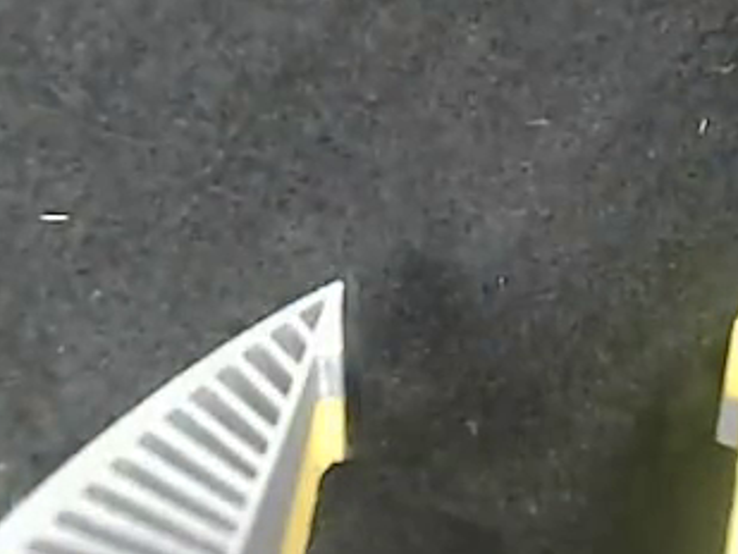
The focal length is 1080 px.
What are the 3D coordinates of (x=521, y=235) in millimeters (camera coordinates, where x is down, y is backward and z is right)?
(-5, -135, 19)

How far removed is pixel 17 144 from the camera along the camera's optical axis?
0.132 metres

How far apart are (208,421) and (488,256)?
0.046 m

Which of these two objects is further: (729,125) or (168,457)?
(729,125)

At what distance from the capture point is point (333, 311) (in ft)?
0.391

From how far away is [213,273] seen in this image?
0.445 ft

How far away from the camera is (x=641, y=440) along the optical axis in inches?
5.39

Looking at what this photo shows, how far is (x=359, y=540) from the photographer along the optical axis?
140mm

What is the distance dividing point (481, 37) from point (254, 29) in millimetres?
28

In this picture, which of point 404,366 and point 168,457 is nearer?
point 168,457

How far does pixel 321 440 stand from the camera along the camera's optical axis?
113 millimetres

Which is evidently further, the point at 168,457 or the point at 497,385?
the point at 497,385

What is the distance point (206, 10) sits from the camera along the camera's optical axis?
0.425ft

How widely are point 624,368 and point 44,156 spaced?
76 millimetres

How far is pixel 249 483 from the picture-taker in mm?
97

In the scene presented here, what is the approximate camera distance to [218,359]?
113 mm

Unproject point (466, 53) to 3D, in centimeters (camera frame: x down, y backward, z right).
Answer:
(-2.7, -13.1, 1.2)

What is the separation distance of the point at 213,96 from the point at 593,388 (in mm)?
59

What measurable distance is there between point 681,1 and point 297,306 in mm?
60

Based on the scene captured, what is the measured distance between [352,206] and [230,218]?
0.049 feet

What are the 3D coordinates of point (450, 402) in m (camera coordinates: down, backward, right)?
(0.015, -0.138, 0.010)
